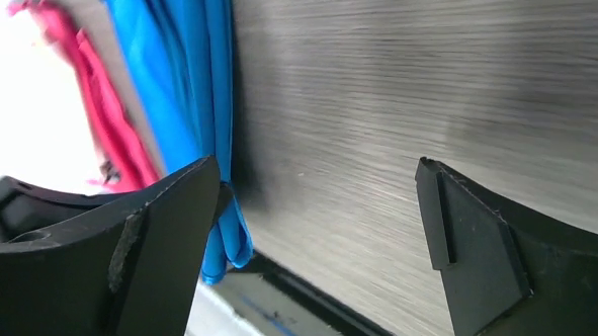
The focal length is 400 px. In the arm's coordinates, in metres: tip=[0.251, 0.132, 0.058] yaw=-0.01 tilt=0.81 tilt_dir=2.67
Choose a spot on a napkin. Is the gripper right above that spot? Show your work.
Napkin: at (172, 28)
Going straight down, the gripper lands at: (388, 122)
Error right in the picture ≈ -0.162 m
Error up in the picture ≈ 0.009 m
Picture right, in the arm's axes = (cos(yaw), sin(yaw)) = (cos(-0.01), sin(-0.01)) = (1.000, -0.010)
Picture up, in the arm's axes = (-sin(yaw), cos(yaw)) = (0.010, 1.000)
Move = error right × picture right + error up × picture up = -0.162 × (1.000, -0.010) + 0.009 × (0.010, 1.000) = (-0.162, 0.011) m
New position = tip + move = (0.251, 0.132) + (-0.162, 0.011) = (0.089, 0.143) m
Distance to move = √((-0.162)² + 0.011²) = 0.162 m
Lined up (within 0.02 m)? 0.162 ≥ 0.02, so no
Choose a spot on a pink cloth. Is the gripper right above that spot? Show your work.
Pink cloth: at (96, 109)
Going straight down, the gripper lands at: (388, 122)
Error right in the picture ≈ -0.390 m
Error up in the picture ≈ -0.141 m (measured in the arm's xy plane; from this camera angle, the point appears above the landing spot)
Picture right, in the arm's axes = (cos(yaw), sin(yaw)) = (cos(-0.01), sin(-0.01)) = (1.000, -0.010)
Picture up, in the arm's axes = (-sin(yaw), cos(yaw)) = (0.010, 1.000)
Move = error right × picture right + error up × picture up = -0.390 × (1.000, -0.010) + (-0.141) × (0.010, 1.000) = (-0.391, -0.137) m
New position = tip + move = (0.251, 0.132) + (-0.391, -0.137) = (-0.140, -0.005) m
Distance to move = √((-0.391)² + (-0.137)²) = 0.414 m
Lined up (within 0.02 m)? 0.414 ≥ 0.02, so no
